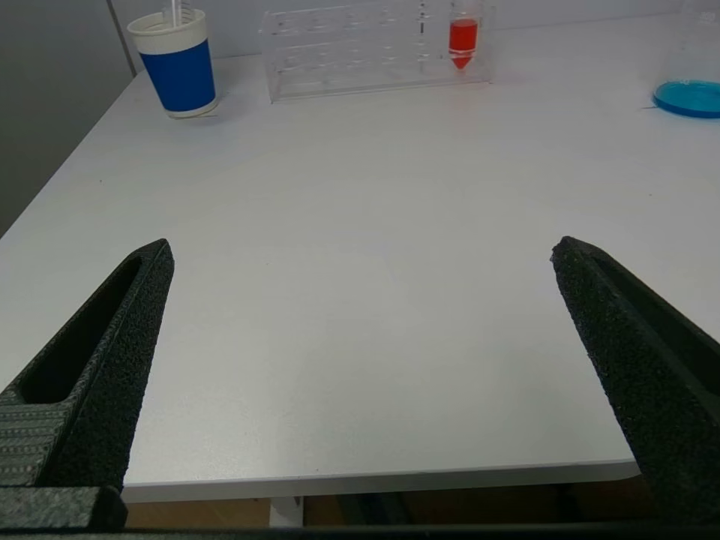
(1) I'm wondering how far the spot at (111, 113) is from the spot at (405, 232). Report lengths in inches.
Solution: 16.1 in.
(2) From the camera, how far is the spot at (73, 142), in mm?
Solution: 811 mm.
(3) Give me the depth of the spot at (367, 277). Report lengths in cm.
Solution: 30.6 cm.
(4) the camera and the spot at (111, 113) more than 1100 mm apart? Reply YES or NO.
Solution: NO.
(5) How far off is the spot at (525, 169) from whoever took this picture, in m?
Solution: 0.387 m.
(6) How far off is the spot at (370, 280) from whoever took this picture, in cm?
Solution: 30.4 cm.
